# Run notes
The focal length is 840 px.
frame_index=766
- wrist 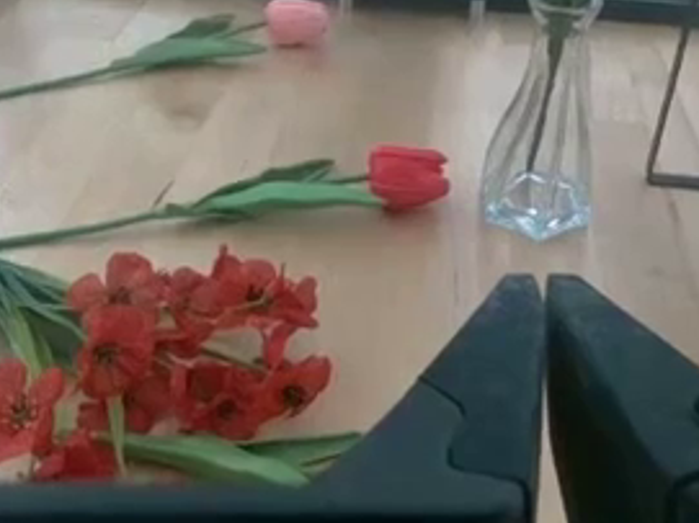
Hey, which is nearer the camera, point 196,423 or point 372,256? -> Point 196,423
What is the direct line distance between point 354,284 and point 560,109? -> 13.8 centimetres
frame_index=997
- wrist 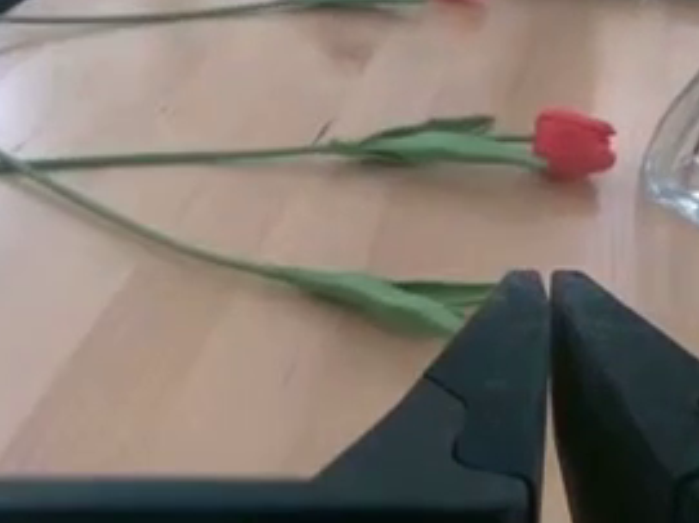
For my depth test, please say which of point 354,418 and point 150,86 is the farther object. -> Point 150,86
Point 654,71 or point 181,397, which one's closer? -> Point 181,397
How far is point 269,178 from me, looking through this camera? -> 43.0 centimetres
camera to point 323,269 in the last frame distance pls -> 38.4 centimetres
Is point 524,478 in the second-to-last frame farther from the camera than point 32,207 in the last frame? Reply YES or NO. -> NO
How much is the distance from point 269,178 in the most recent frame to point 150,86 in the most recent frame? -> 11.2 centimetres
